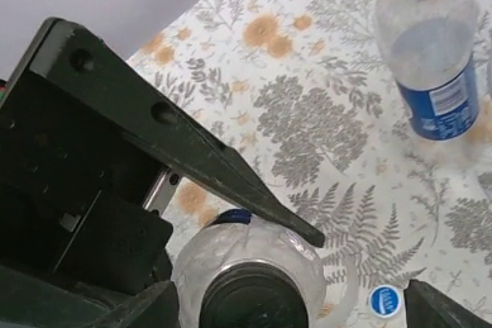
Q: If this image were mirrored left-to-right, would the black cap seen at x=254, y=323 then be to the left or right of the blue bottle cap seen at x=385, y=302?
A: Right
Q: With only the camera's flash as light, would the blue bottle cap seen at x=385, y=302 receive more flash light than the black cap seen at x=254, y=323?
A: No
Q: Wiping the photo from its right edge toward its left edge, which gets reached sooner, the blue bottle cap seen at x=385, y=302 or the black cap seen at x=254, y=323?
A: The blue bottle cap
